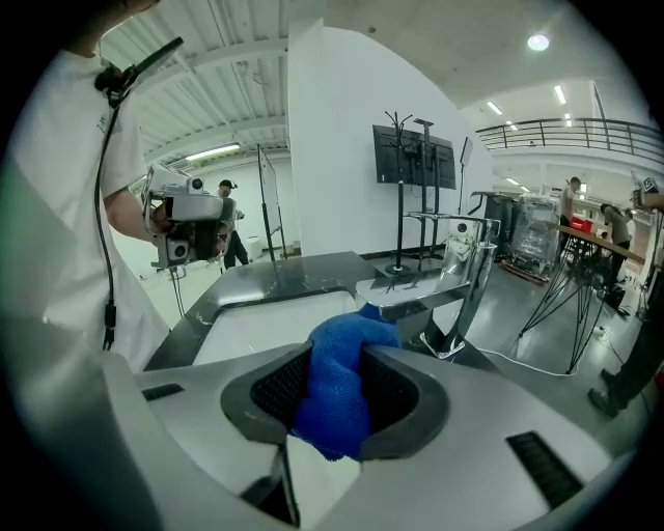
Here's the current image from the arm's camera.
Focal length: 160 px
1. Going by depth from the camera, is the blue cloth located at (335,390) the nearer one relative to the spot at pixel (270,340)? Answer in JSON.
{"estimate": true}
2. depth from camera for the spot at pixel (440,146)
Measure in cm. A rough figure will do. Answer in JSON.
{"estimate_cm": 147}
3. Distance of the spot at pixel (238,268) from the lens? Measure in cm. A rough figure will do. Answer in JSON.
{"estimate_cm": 52}
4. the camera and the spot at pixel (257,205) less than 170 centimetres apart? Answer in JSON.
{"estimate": false}
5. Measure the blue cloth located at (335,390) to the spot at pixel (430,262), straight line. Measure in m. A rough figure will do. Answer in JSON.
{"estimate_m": 2.21}
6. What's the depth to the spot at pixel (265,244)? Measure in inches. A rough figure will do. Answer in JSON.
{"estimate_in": 157}
